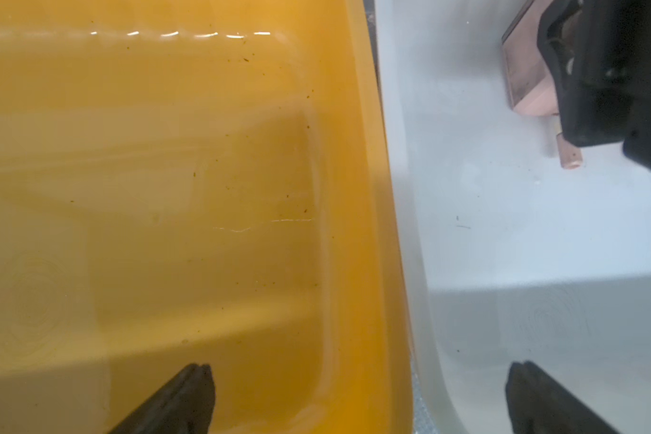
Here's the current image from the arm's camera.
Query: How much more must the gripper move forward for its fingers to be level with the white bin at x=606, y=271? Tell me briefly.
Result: It's 9.1 centimeters.
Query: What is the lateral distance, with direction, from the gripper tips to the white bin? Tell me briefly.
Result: Roughly 15.1 centimeters right for the white bin.
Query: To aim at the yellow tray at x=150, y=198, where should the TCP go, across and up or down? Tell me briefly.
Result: Correction is 11.1 centimeters left and 1.1 centimeters up.
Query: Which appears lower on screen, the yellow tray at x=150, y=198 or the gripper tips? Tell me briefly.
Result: The gripper tips are lower in the image.
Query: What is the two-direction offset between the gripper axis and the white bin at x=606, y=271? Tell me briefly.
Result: Go 15.1 centimeters right and 3.7 centimeters down.
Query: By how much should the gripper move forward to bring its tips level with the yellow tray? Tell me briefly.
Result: Approximately 8.9 centimeters.
